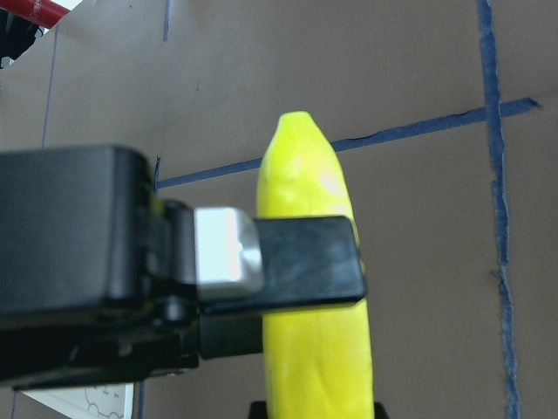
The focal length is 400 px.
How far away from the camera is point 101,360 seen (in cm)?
8.4

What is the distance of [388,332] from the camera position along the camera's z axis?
0.301 m

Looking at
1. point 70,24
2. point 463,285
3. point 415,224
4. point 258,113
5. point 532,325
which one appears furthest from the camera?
point 70,24

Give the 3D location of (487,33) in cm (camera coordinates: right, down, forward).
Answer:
(14.7, -12.4, 28.5)

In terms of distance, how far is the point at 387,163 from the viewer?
0.320 meters

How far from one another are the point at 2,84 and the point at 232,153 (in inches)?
36.81

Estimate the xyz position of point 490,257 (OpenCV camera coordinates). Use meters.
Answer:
(0.138, 0.032, 0.265)

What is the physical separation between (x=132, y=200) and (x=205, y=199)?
39.1cm

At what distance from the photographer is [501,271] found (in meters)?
0.259

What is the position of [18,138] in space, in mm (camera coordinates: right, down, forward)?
(-581, -155, 894)

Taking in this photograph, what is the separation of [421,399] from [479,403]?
3.8 centimetres

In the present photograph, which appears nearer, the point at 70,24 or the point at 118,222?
the point at 118,222

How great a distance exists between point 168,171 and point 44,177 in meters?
0.456

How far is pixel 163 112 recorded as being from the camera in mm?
535

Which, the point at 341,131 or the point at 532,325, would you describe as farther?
the point at 341,131

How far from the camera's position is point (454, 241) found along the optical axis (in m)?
0.280

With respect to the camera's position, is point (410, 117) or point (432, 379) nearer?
point (432, 379)

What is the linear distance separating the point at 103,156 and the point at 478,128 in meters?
0.274

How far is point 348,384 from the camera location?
10.1 cm

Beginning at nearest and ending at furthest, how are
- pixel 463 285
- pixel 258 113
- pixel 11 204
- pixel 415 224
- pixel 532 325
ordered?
pixel 11 204, pixel 532 325, pixel 463 285, pixel 415 224, pixel 258 113

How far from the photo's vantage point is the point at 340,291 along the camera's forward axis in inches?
3.26

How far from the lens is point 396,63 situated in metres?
0.328

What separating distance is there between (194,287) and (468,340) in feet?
0.813
